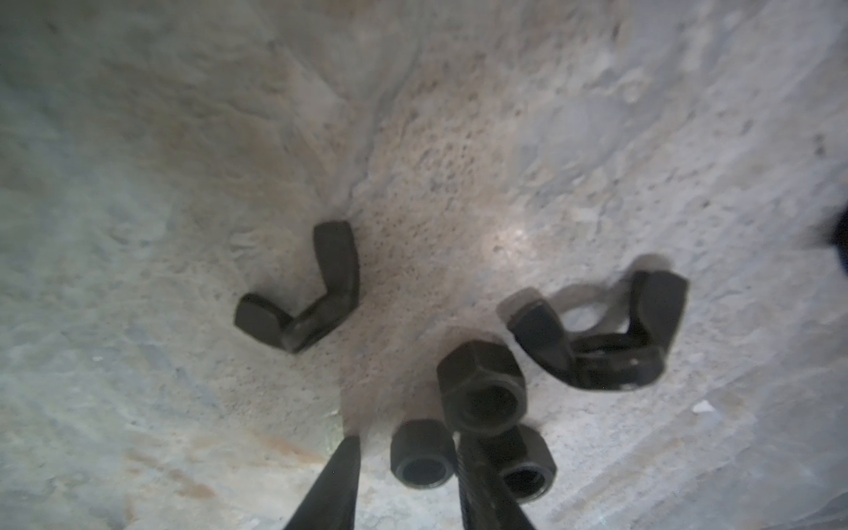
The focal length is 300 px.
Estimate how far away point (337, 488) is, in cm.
7.0
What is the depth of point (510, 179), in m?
0.060
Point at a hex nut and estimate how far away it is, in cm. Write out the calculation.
Position in the image: (481, 378)
Endpoints: (473, 341), (492, 436)
Size in the image = √((492 - 473)² + (436 - 341)²) = 97 px
Real size ≈ 2.5 cm
Distance from the camera = focal length × real size / size in the image = 300 × 2.5 / 97 = 7.7 cm
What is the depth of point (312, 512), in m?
0.063
